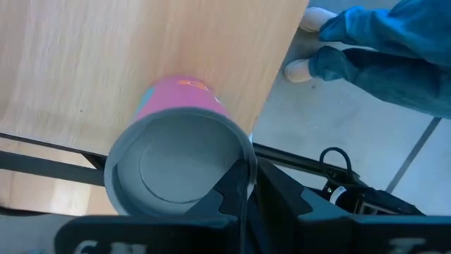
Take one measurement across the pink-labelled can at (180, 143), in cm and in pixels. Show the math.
Real size ≈ 5.7 cm
Edge pixels: (105, 173), (233, 122)
Size in pixels = √((233 − 105)² + (173 − 122)²) = 138 px
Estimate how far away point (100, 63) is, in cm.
15.2
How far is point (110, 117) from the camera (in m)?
0.17
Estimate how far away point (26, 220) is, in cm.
35.3
